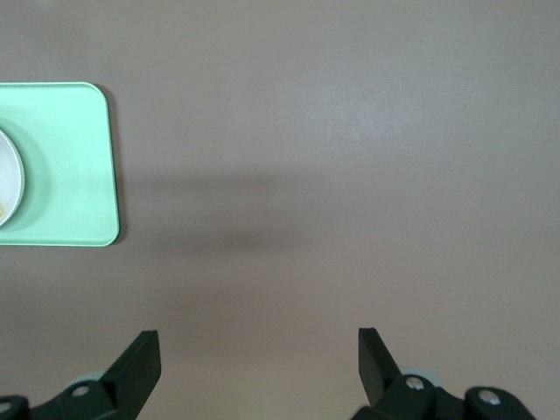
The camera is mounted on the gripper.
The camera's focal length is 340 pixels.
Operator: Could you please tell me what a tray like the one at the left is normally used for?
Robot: A tray is normally used for holding or carrying things such as food and dishes.
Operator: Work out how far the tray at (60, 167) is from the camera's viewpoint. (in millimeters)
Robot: 557 mm
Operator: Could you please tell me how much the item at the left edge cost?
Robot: Sorry, the photo can't tell me that.
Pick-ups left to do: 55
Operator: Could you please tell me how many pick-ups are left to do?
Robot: There are 55 pick-ups left to do.
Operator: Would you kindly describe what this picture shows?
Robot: A mint-green tray with a round white object on it, partly cut off at the left, sits on a plain greyish surface, with two black gripper fingers at the bottom edge.
